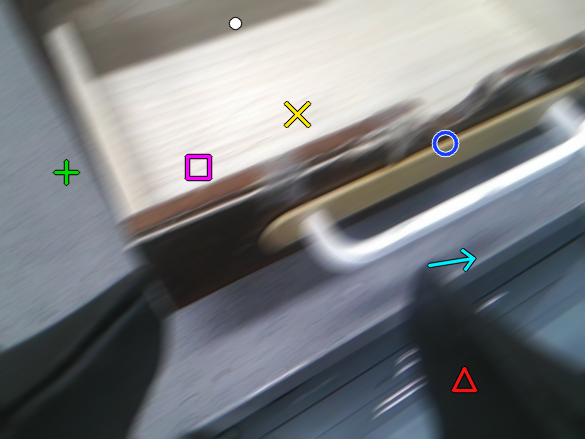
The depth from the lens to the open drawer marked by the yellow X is 30.5 centimeters.
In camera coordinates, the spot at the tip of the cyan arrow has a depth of 37.4 centimeters.
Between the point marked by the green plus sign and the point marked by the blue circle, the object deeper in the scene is the point marked by the green plus sign.
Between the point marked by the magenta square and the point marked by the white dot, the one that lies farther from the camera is the point marked by the white dot.
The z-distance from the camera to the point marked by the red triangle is 9.0 centimeters.
